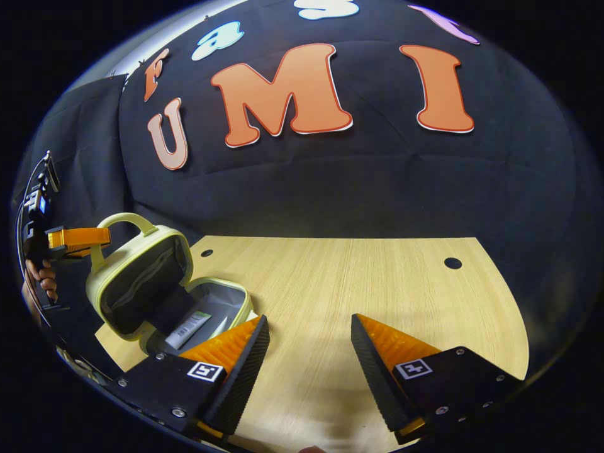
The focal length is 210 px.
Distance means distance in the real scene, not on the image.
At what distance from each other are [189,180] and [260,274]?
0.454m

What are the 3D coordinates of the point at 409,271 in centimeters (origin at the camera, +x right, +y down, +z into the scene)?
(28.0, 12.5, 47.4)

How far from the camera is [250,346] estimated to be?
0.314ft

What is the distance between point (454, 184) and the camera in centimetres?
43.2

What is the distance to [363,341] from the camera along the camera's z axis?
105 millimetres

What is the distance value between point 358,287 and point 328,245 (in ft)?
0.734

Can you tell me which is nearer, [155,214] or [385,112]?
[385,112]

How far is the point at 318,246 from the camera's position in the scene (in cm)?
65.9

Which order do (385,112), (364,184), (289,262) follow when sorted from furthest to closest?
(289,262) → (364,184) → (385,112)

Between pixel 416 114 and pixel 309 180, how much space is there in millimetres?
344

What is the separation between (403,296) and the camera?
404mm

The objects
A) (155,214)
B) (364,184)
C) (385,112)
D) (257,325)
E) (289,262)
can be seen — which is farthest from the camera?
(155,214)

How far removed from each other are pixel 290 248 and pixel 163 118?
28.21 inches

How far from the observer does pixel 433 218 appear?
52.2 cm

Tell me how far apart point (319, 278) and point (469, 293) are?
0.396 meters

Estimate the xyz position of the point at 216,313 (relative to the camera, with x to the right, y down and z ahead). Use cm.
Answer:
(-20.0, 22.5, 41.3)

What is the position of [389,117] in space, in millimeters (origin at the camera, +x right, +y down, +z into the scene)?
(197, -287, 384)

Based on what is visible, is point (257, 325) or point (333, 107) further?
point (333, 107)

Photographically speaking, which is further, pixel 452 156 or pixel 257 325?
pixel 452 156

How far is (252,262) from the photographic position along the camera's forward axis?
63.5cm

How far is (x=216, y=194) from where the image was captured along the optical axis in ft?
2.182

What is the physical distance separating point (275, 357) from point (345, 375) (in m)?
0.138

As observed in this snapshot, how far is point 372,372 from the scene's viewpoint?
7.8 centimetres
